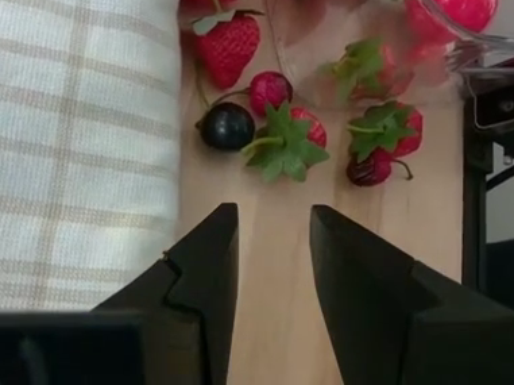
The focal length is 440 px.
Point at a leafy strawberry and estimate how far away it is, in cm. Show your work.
Pixel: (281, 153)
Edge pixels: (262, 170), (311, 116)
Apparent size = sqrt((311 - 262)^2 + (170 - 116)^2) = 73 px
Real size ≈ 3.5 cm
Distance from the camera = focal length * real size / apparent size = 440 * 3.5 / 73 = 21.1 cm
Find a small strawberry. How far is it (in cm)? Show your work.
Pixel: (227, 45)
Edge pixels: (204, 66), (259, 32)
Apparent size = sqrt((259 - 204)^2 + (66 - 32)^2) = 65 px
Real size ≈ 3.2 cm
Distance from the camera = focal length * real size / apparent size = 440 * 3.2 / 65 = 21.7 cm
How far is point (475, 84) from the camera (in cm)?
28.7
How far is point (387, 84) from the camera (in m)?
0.237
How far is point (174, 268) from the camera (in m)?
0.071
